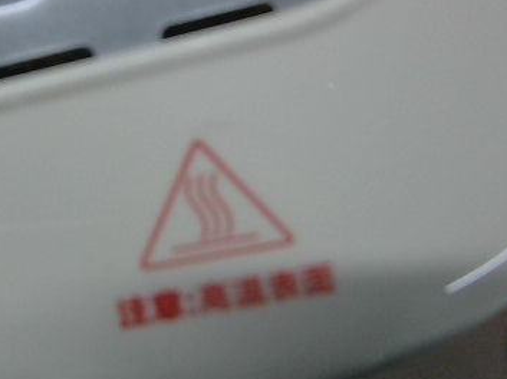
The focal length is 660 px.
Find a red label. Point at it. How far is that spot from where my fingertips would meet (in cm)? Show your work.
Where the fingertips would meet: at (254, 347), depth: about 16.0 cm
Red label: at (211, 216), depth: about 7.7 cm
Forward = object depth - fingertip depth = 7.7 - 16.0 = -8.3 cm
Right of the fingertips: about -1.1 cm
Down from the fingertips: about -4.6 cm
Straight-line distance = sqrt(forward^2 + right^2 + down^2) = sqrt((-8.3)^2 + (-1.1)^2 + (-4.6)^2) = 9.6 cm
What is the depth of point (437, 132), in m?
0.077
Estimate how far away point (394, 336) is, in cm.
8.1
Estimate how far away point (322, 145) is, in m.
0.077
